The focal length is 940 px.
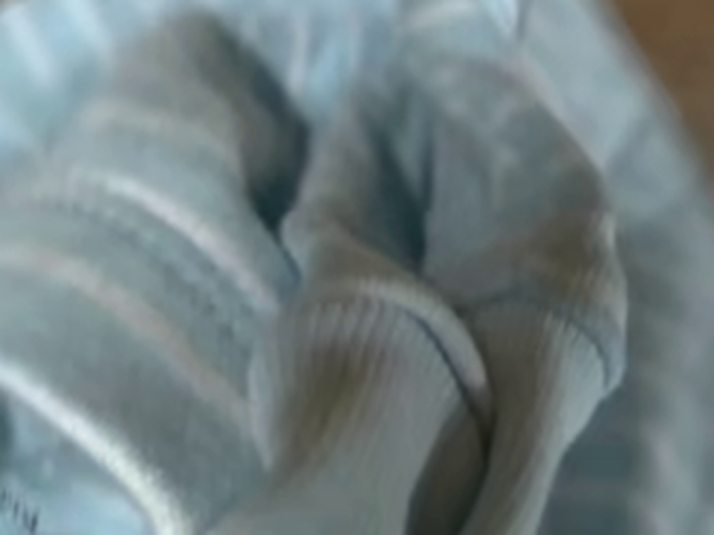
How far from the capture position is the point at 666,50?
180 mm

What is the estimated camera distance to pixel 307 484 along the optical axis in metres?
0.09

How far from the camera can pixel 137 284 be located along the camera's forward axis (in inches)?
5.69

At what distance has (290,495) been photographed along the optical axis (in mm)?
84
